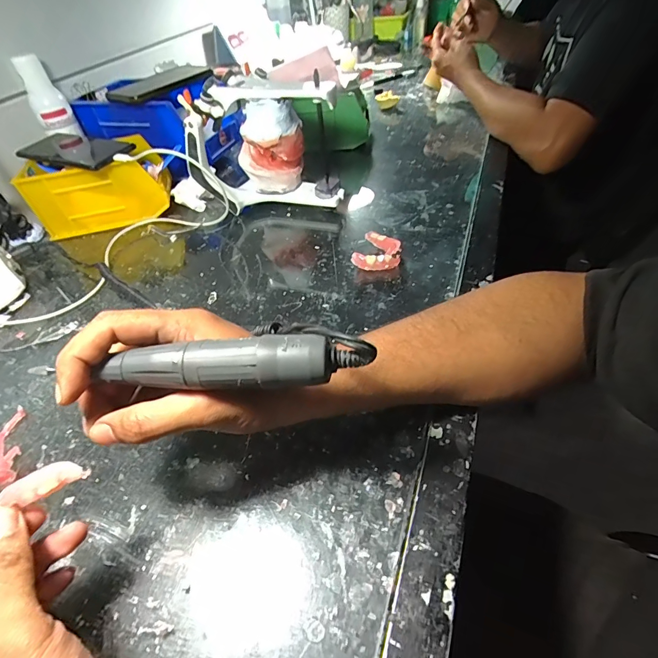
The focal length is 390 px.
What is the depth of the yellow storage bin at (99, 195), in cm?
55.0
